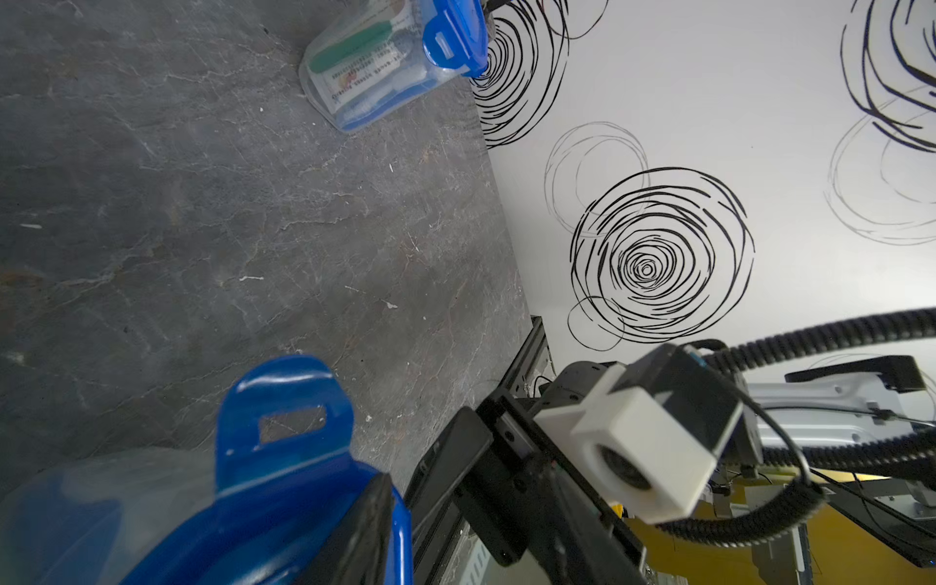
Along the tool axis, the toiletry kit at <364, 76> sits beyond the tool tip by 245 mm.
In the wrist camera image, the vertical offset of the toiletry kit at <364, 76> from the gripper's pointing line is 117 mm up.
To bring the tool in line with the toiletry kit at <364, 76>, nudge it left.
